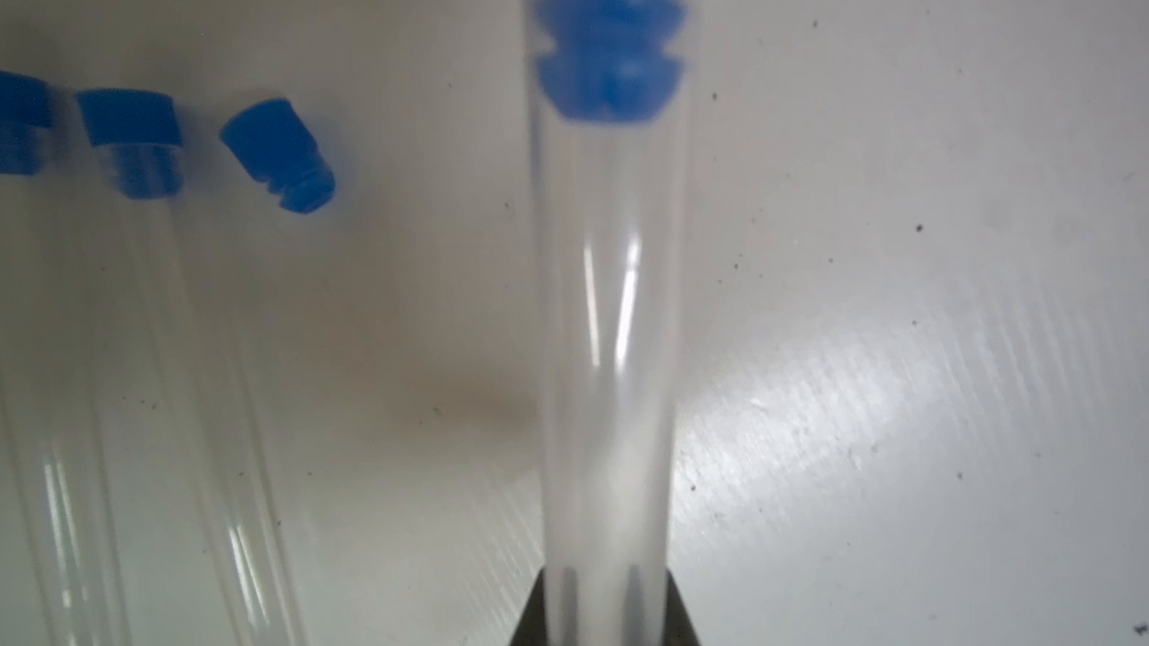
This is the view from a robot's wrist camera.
> Suppose the blue stopper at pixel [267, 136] is moved to where the test tube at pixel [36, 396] now sits. Which way does it go in the image, right or left?
(1) left
(2) right
1
> If the picture were flipped upside down, would the blue stopper be above the test tube?
(1) no
(2) yes
1
> From this camera angle, which side of the blue stopper should you search to find the test tube: left or right?
(1) right
(2) left
2
> If the photo is revealed on screen with a downward wipe, which of the blue stopper or the test tube shows up first?
(1) the test tube
(2) the blue stopper
2
